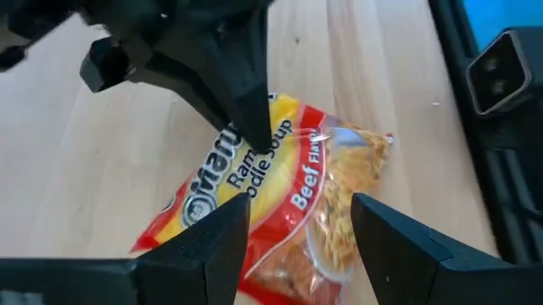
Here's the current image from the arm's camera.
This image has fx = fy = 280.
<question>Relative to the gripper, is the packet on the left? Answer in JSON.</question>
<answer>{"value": false}</answer>
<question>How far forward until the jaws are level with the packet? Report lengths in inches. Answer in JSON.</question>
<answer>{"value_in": 2.0}</answer>
